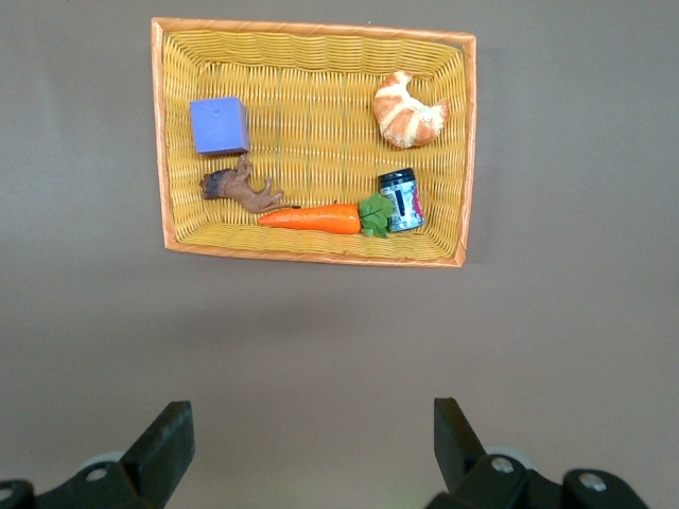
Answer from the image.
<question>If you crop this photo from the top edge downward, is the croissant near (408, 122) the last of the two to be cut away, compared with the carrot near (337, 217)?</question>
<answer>no</answer>
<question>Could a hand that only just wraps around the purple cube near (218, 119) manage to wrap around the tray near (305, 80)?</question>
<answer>no</answer>
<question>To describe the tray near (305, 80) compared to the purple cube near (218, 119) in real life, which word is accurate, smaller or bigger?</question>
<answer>bigger</answer>
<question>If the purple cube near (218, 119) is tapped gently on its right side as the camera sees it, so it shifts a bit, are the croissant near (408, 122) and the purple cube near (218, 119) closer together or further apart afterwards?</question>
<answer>further apart</answer>
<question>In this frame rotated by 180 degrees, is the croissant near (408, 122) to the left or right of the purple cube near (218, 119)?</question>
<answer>left</answer>
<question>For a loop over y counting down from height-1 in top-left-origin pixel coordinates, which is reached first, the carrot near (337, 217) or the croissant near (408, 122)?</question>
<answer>the carrot</answer>
